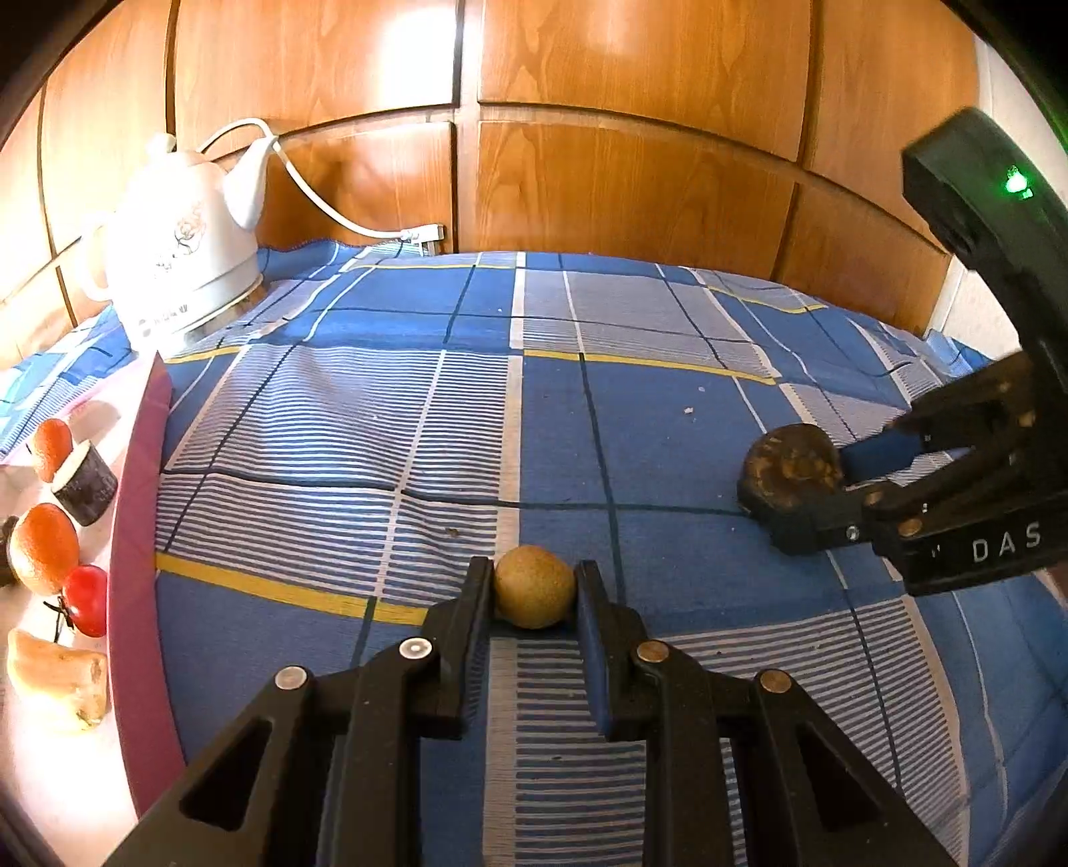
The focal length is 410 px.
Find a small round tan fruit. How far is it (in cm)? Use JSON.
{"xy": [534, 585], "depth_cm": 10.4}
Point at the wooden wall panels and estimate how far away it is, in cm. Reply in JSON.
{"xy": [635, 167], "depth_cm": 33.0}
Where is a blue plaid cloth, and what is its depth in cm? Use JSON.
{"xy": [400, 434], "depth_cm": 16.8}
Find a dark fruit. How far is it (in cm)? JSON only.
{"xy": [788, 467], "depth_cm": 13.5}
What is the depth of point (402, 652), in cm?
7.1
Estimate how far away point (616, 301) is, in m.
0.291
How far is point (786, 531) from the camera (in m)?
0.127
